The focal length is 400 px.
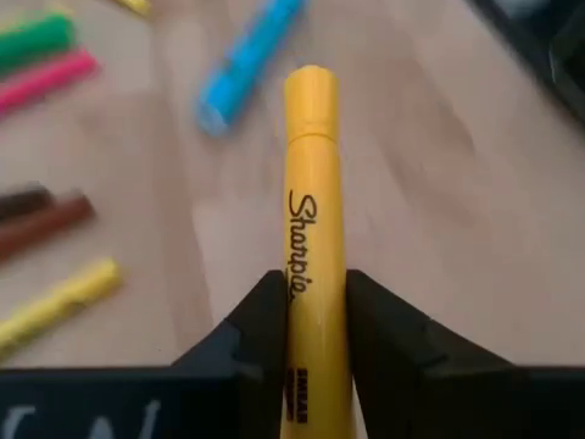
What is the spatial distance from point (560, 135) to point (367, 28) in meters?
0.123

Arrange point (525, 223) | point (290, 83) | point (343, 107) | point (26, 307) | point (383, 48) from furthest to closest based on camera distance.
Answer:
point (383, 48) > point (343, 107) > point (525, 223) > point (26, 307) > point (290, 83)

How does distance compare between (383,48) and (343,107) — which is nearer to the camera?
(343,107)

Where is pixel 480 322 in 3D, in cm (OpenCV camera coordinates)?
(7.1, 3.9, 14.9)

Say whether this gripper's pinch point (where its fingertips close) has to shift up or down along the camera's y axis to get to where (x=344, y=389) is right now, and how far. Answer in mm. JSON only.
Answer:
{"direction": "down", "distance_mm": 19}

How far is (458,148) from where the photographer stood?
7.64 inches

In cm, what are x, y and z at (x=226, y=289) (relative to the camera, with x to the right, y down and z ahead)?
(-2.6, 2.7, 15.1)

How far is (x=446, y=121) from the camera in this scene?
0.203m

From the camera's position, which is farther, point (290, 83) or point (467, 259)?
point (467, 259)

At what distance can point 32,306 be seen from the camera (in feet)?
0.452

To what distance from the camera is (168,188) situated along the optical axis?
0.174 m

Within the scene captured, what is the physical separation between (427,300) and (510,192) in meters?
0.070

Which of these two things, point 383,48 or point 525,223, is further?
point 383,48

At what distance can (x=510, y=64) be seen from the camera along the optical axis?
0.755ft

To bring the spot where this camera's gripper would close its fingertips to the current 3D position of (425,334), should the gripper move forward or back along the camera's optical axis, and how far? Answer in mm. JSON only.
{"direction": "back", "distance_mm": 41}

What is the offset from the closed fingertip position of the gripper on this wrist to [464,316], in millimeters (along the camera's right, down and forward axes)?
(58, 17, 40)

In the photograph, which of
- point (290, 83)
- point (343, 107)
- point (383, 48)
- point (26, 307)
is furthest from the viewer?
point (383, 48)

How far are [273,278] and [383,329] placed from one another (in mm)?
35

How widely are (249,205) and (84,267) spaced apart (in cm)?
7.1

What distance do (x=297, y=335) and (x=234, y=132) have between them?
127mm

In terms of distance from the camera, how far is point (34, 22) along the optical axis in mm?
207

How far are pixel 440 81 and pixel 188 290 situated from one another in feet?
0.571

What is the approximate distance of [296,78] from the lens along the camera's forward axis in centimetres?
11.4

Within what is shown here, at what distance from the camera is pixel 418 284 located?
0.156m

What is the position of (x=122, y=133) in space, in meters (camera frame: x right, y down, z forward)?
(-0.083, -0.042, 0.190)

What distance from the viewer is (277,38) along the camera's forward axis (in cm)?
21.4

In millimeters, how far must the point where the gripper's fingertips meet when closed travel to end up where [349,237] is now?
59
